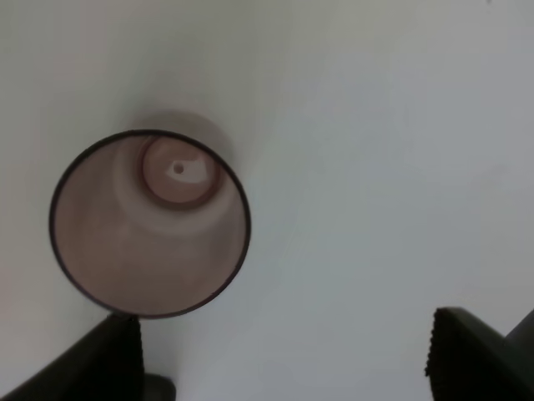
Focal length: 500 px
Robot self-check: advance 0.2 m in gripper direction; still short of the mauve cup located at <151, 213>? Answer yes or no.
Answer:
no
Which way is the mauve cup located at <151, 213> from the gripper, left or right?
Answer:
The answer is left.
